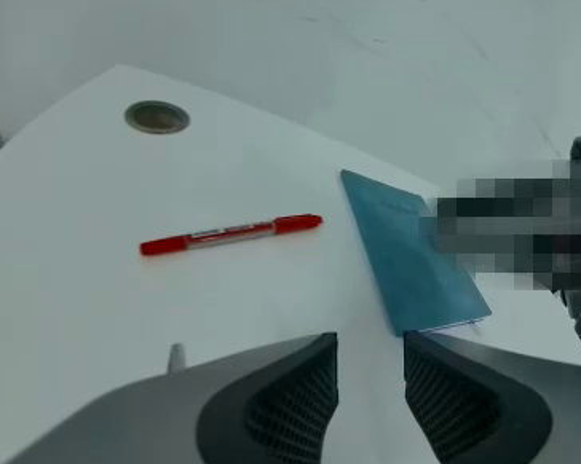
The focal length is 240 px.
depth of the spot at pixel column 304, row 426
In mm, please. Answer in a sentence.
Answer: In this image, the depth of the spot at pixel column 304, row 426 is roughly 82 mm.
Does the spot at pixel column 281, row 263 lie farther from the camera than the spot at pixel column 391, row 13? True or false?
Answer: False.
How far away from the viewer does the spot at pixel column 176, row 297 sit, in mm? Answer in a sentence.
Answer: The picture puts the spot at pixel column 176, row 297 at a depth of 144 mm.
